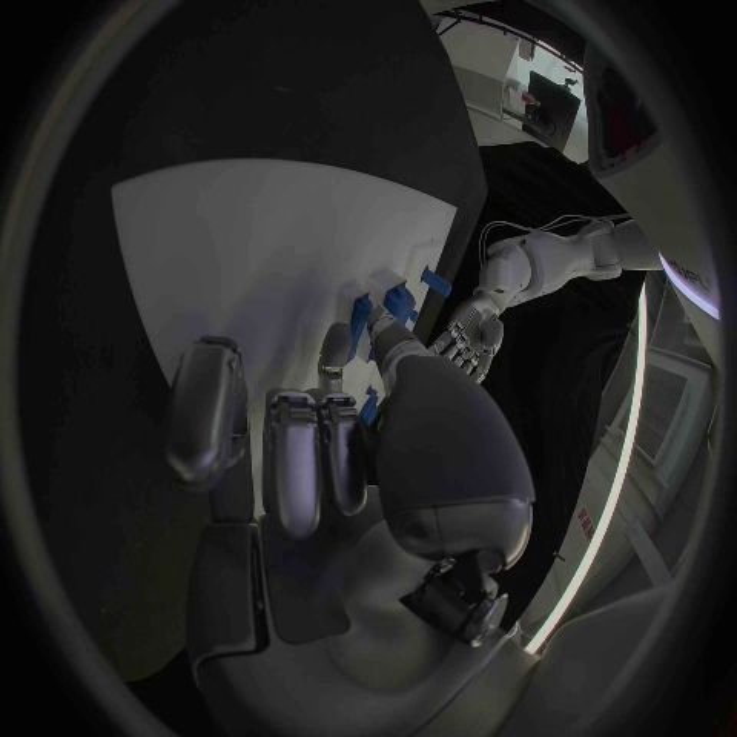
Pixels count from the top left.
At what distance from the camera does the surface at (387, 177) appear? A rough figure will do. 14 cm
I need to know which is nearer the camera, the surface at (426, 198) or the surface at (235, 244). the surface at (235, 244)
distance from camera to the surface at (465, 183)? A rough figure will do. 30 cm
Depth estimate for the surface at (274, 337), please. A rough figure will do. 12 cm
I'd like the distance from the camera to the surface at (375, 244). A rough figure will do. 17 cm
For this image, determine the depth of the surface at (235, 201). A rough figure will do. 7 cm
